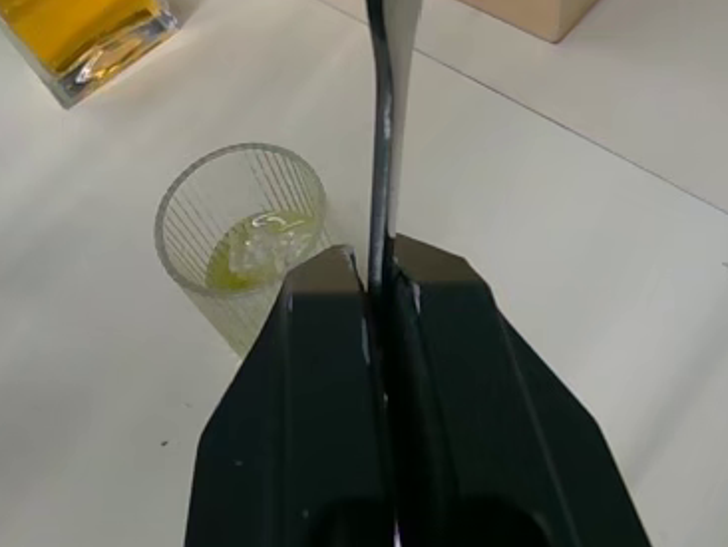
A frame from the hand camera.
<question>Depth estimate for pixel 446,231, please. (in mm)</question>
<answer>381 mm.</answer>
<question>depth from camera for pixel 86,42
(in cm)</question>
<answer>42.9 cm.</answer>
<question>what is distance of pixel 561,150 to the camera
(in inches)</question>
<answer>15.3 in.</answer>
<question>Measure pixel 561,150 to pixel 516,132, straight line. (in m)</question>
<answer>0.025 m.</answer>
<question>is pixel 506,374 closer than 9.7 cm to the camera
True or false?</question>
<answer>True.</answer>
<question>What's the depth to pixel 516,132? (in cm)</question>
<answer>39.8 cm.</answer>
